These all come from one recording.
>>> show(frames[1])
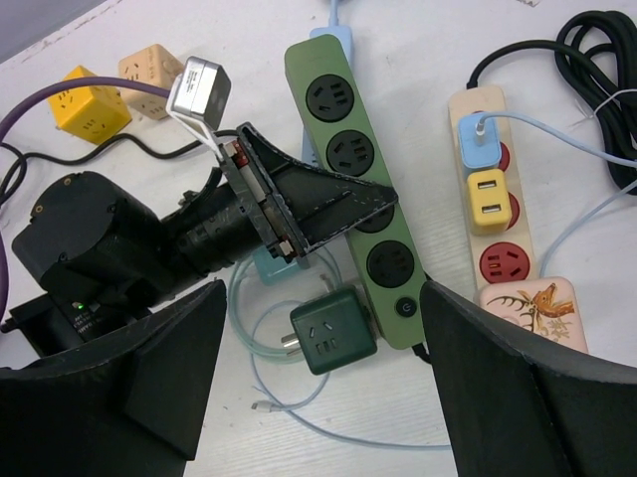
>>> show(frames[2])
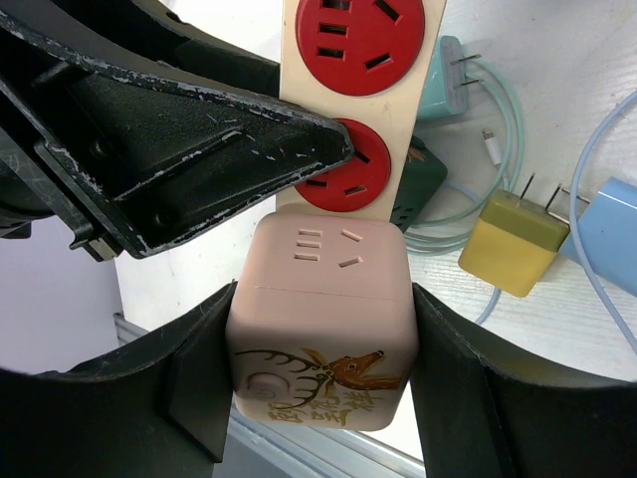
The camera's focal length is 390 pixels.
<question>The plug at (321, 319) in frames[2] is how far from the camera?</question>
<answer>0.111 m</answer>
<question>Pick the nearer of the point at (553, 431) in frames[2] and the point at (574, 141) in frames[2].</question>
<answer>The point at (553, 431) in frames[2]</answer>
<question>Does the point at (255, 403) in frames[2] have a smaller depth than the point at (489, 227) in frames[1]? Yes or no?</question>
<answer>Yes</answer>
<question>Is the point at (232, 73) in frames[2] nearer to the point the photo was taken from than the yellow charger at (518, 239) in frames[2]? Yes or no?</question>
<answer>Yes</answer>
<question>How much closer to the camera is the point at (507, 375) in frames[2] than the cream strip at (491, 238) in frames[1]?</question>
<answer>0.250 m</answer>
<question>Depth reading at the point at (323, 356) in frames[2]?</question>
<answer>0.112 m</answer>
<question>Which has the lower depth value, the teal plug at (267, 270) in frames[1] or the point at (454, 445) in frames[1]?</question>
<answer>The point at (454, 445) in frames[1]</answer>
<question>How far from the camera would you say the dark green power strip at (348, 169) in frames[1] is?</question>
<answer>0.292 m</answer>
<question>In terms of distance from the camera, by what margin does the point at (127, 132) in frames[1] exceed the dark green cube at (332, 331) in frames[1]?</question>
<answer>0.187 m</answer>
